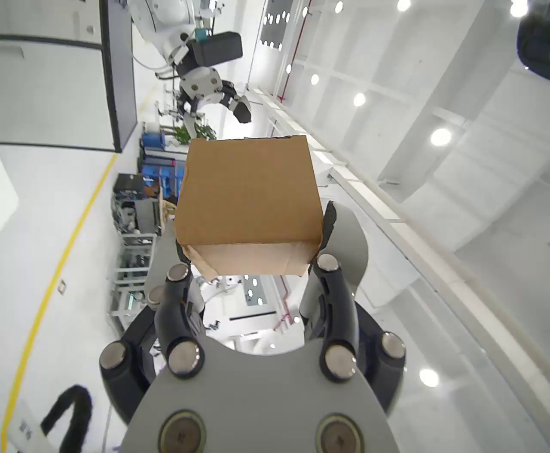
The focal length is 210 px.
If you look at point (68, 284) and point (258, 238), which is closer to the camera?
point (258, 238)

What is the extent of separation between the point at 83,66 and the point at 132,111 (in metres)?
0.399

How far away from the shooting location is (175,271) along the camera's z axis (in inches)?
3.43

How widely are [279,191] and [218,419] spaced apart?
0.092 m

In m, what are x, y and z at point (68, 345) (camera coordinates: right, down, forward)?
(-2.012, 1.276, 2.013)

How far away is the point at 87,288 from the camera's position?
252.0 cm

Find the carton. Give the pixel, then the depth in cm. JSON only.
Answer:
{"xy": [249, 202], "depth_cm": 10.8}

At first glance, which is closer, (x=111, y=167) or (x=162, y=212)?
(x=111, y=167)

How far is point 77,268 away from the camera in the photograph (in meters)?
2.262

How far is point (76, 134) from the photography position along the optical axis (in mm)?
756

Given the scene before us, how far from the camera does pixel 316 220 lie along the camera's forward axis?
103 mm

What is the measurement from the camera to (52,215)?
5.959 feet

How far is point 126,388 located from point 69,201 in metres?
2.874

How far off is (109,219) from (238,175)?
4.053m

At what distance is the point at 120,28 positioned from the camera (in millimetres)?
730

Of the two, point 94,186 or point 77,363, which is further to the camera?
point 94,186

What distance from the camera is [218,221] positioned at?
0.340ft

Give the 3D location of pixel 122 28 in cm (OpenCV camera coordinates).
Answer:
(-55.9, -76.4, 75.6)
